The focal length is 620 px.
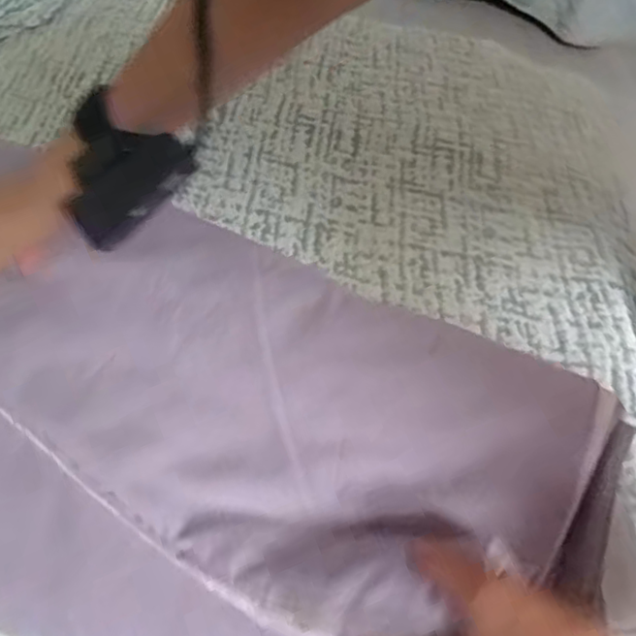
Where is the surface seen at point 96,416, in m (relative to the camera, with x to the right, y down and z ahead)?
(-0.141, 0.061, 0.387)

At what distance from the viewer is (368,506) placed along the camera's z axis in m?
0.399

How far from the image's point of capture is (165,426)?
1.315 feet

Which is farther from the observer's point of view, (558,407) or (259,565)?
(558,407)

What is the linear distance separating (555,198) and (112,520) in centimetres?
52.7

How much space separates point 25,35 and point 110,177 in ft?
1.741

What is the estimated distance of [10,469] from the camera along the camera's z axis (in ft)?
1.245

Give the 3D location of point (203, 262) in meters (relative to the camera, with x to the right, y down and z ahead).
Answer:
(-0.089, -0.044, 0.468)

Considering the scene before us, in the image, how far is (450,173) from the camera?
0.659m

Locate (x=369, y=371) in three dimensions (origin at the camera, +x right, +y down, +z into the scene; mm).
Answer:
(31, 33, 435)

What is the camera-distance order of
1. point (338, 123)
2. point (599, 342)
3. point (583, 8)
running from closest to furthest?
1. point (599, 342)
2. point (338, 123)
3. point (583, 8)

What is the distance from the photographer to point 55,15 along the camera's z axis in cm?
70.5

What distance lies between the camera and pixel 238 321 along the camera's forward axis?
44.0 centimetres

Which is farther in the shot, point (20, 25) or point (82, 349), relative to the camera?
point (20, 25)

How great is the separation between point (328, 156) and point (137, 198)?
0.369 m

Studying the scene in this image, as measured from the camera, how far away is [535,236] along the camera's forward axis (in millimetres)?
636

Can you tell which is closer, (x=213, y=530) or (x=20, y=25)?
(x=213, y=530)

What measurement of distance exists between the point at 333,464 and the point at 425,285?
218 mm

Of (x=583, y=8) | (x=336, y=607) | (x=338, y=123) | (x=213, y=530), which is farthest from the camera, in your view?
(x=583, y=8)

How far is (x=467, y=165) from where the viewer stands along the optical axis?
0.670 m

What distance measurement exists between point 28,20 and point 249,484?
0.635 metres

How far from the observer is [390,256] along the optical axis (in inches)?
22.85

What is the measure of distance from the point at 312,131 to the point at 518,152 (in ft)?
0.737
